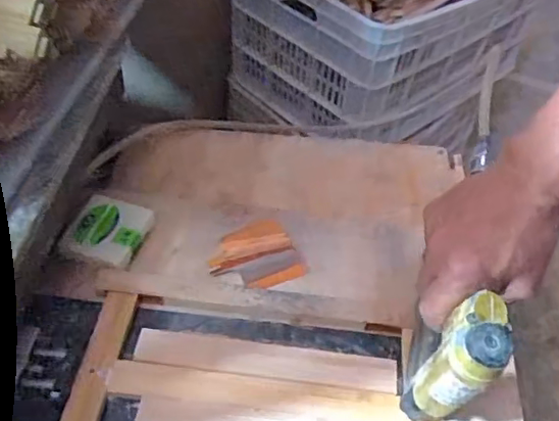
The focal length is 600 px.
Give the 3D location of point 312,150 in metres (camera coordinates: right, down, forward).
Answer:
(0.041, -0.073, 0.732)

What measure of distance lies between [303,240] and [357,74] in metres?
0.510

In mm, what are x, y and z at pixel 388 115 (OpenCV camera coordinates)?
(207, -180, 1135)

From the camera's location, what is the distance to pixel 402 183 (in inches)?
28.09

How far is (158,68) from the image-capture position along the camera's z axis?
1168mm

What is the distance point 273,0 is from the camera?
1075mm

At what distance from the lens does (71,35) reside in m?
0.591

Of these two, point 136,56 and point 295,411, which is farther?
point 136,56

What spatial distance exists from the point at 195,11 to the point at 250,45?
0.124 metres

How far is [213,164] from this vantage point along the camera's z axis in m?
0.714

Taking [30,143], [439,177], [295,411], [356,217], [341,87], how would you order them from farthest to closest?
[341,87]
[439,177]
[356,217]
[30,143]
[295,411]

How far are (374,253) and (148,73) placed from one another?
2.367 ft

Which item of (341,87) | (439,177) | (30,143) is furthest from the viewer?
(341,87)

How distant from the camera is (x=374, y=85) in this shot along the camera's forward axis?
3.427ft

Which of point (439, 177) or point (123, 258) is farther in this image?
point (439, 177)

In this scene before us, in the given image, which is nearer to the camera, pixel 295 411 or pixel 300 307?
pixel 295 411

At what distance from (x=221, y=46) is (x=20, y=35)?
0.742 metres

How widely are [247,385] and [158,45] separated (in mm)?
824

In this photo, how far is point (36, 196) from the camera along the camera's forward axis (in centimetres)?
51.3

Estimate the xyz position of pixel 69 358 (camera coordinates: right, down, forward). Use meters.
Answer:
(-0.179, 0.126, 0.508)

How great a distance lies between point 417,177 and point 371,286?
197 mm

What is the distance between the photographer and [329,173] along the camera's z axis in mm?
706

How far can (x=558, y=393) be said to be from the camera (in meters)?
1.309
